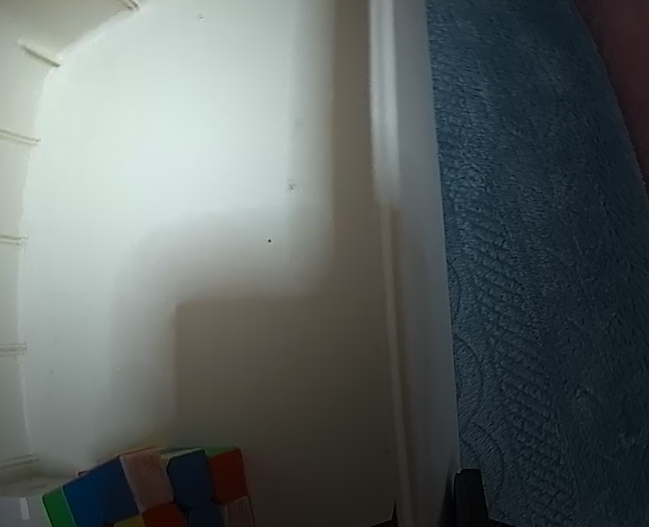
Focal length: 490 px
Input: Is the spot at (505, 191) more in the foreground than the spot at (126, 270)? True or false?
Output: True
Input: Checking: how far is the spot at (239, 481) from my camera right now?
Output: Around 6.6 in
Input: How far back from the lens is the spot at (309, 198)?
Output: Around 6.9 in
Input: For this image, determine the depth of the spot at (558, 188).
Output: Around 5.7 in
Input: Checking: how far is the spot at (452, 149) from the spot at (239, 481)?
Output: Around 5.5 in
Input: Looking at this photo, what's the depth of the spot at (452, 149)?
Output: Around 6.3 in
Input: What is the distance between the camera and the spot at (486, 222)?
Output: Around 5.9 in
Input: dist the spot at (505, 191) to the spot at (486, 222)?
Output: Around 0.5 in
